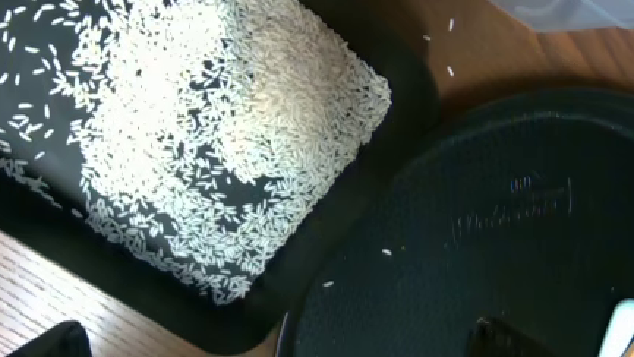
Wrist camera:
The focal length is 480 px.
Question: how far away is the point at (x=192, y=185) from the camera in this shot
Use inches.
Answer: 11

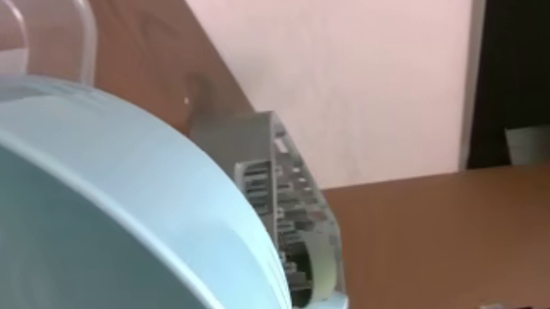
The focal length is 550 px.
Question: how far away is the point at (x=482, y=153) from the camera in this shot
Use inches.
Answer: 43

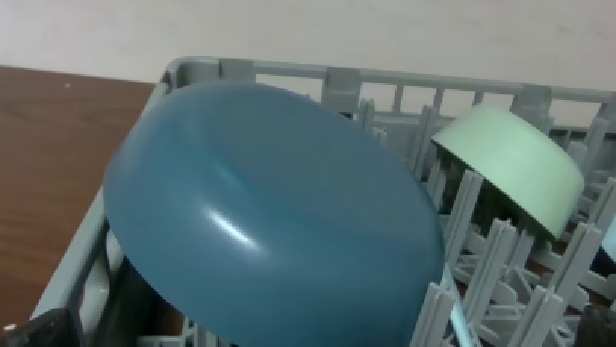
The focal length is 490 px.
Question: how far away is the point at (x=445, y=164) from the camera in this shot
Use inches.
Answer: 14

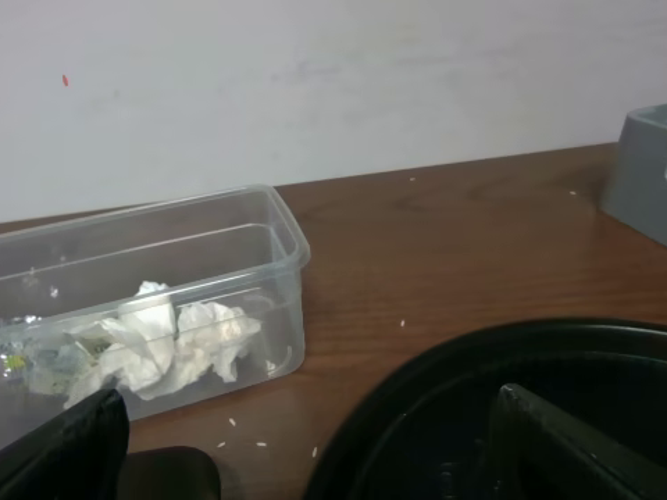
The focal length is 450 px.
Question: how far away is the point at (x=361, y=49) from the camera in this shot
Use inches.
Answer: 21

